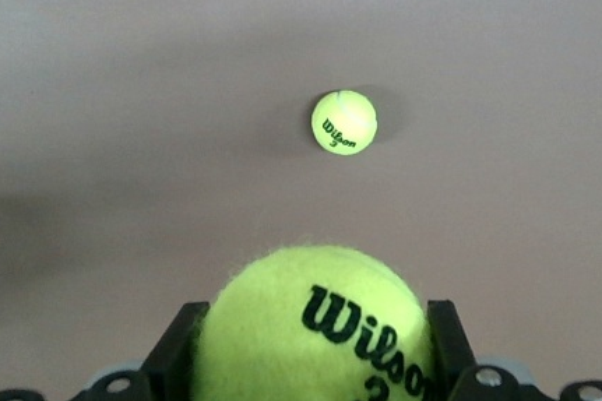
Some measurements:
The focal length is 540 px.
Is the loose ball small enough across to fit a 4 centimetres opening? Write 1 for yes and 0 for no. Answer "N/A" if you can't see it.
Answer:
0
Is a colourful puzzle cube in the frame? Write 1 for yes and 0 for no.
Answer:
0
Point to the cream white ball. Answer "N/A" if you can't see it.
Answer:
N/A
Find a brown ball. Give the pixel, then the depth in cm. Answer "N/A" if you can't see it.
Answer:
N/A
